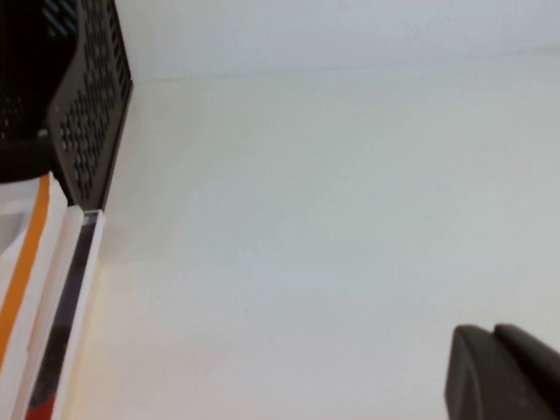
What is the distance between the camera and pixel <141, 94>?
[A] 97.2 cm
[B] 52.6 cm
B
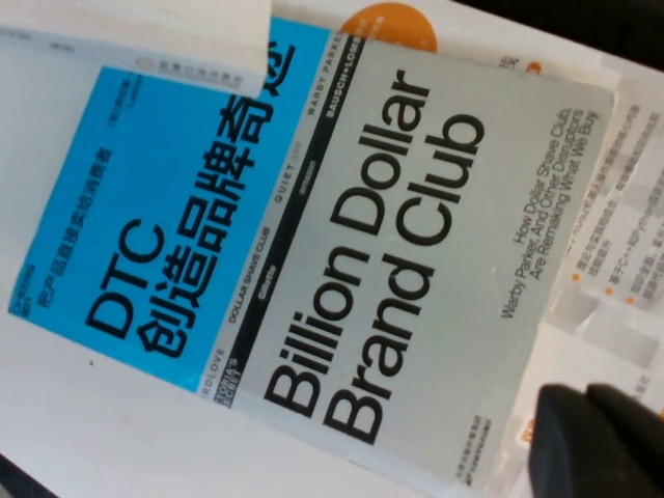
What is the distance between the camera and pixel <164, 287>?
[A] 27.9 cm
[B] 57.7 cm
A
